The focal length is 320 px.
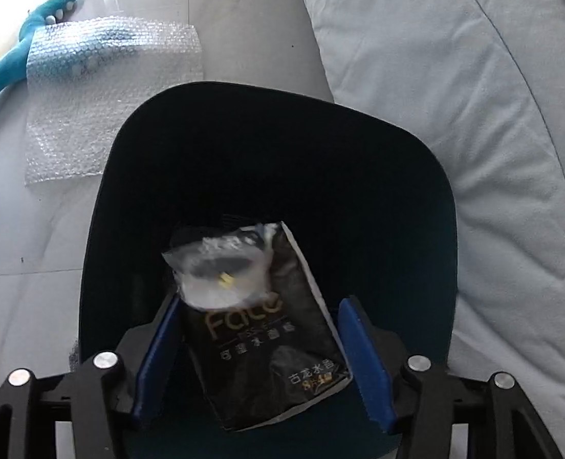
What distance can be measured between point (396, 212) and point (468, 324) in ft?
0.337

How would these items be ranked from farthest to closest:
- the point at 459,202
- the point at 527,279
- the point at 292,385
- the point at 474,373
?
the point at 459,202
the point at 474,373
the point at 527,279
the point at 292,385

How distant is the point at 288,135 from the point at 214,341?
133mm

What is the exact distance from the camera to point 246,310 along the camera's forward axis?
11.3cm

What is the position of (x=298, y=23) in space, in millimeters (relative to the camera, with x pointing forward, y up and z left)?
(521, 400, -37)

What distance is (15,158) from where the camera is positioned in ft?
1.135

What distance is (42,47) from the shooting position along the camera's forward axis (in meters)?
0.329

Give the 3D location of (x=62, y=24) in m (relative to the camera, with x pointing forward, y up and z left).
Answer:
(0.346, 0.345, 0.363)

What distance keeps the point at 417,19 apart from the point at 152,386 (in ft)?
0.829

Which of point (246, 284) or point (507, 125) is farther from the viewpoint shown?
point (507, 125)

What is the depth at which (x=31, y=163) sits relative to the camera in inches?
13.86

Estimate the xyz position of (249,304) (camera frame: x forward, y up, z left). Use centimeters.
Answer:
(11.4, -2.8, 1.2)

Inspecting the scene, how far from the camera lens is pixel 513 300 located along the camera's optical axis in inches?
5.68

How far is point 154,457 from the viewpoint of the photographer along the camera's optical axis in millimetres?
126

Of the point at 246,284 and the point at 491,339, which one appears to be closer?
the point at 246,284

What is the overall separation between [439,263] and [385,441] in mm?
130

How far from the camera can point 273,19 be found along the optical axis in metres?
0.507

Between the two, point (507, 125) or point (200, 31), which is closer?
point (507, 125)

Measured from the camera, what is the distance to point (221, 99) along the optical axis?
164 mm

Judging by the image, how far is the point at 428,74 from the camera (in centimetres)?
18.1

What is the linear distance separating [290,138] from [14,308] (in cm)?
44.9

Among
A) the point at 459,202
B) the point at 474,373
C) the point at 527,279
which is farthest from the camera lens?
the point at 459,202

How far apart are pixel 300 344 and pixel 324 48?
301mm
